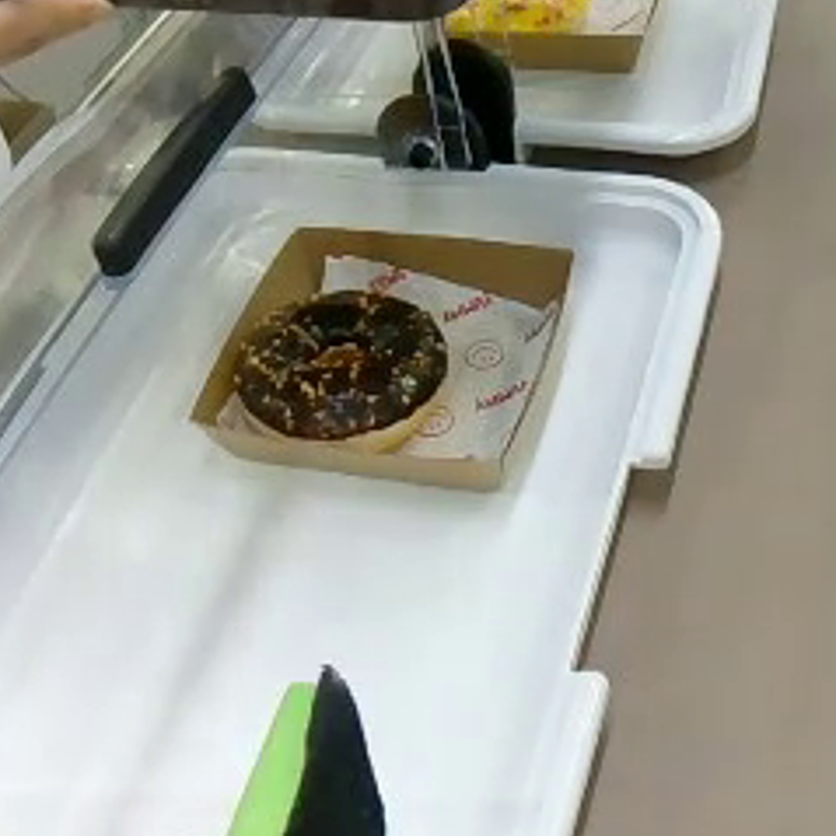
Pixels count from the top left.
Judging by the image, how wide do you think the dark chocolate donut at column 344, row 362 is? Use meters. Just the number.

0.090

